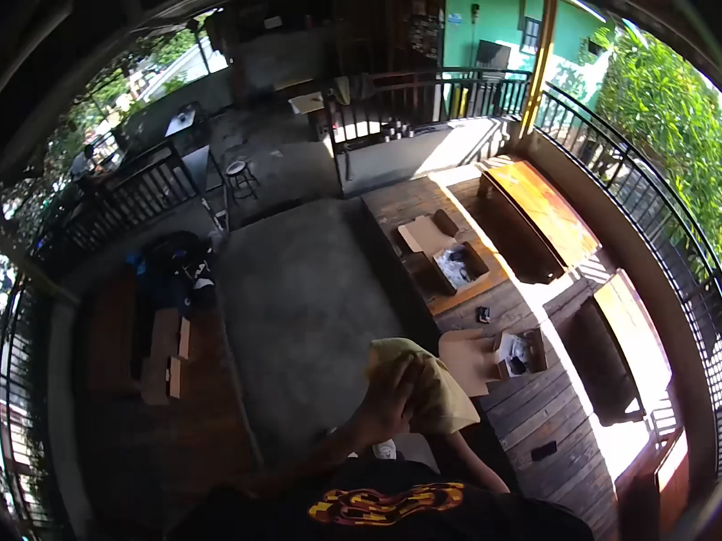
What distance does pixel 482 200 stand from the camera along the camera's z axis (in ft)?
6.121

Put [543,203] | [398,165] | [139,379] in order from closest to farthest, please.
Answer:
1. [139,379]
2. [543,203]
3. [398,165]

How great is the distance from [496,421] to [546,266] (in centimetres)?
100.7

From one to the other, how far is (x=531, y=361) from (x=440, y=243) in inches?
35.93

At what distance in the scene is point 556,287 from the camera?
147.1 centimetres

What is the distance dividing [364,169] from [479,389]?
165.2 cm

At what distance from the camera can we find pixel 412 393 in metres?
0.453

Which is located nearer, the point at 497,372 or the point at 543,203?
the point at 497,372

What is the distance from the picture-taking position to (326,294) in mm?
1800

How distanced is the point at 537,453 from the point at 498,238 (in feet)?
4.521

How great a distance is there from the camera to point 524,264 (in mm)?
1593

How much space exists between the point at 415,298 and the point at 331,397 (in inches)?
29.53

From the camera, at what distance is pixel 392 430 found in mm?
407

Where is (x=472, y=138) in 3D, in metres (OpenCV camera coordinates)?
(0.996, -1.179, 2.131)

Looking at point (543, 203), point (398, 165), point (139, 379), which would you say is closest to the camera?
point (139, 379)

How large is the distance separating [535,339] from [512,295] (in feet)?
1.079

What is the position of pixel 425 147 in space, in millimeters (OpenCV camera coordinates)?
(508, -959, 1977)

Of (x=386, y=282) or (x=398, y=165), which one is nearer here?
(x=386, y=282)

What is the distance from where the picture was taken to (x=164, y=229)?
1.589m

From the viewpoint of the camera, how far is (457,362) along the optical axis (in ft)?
4.496

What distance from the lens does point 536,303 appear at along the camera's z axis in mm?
1488

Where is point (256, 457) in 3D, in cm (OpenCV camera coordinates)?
(-58.5, 106.4, 123.8)
